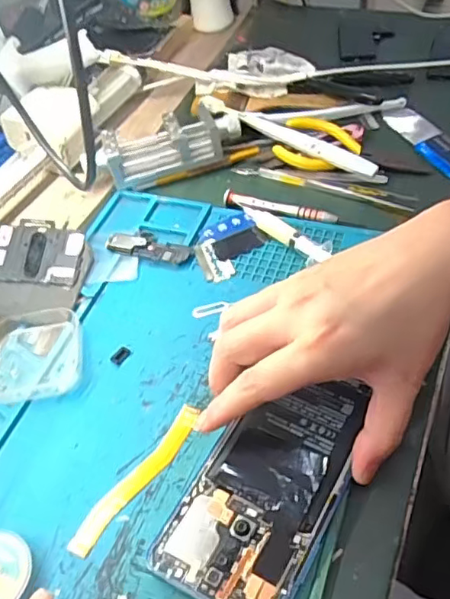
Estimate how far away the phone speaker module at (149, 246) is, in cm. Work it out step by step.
Opposite edges: (108, 237), (193, 257)
True size across the view ~ 6.7 cm
Size in pixels = sqrt((193 - 108)**2 + (257 - 237)**2) = 87 px
Focal length ~ 560 px
Depth = focal length * true size / size in pixels = 560 * 6.7 / 87 = 43.1 cm
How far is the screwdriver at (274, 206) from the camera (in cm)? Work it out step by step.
Opposite edges: (223, 197), (338, 221)
True size across the view ~ 9.3 cm
Size in pixels = sqrt((338 - 223)**2 + (221 - 197)**2) = 117 px
Depth = focal length * true size / size in pixels = 560 * 9.3 / 117 = 44.5 cm
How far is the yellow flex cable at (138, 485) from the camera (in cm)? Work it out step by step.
Opposite edges: (198, 410), (70, 554)
True size across the view ~ 11.1 cm
Size in pixels = sqrt((198 - 70)**2 + (554 - 410)**2) = 193 px
Depth = focal length * true size / size in pixels = 560 * 11.1 / 193 = 32.2 cm
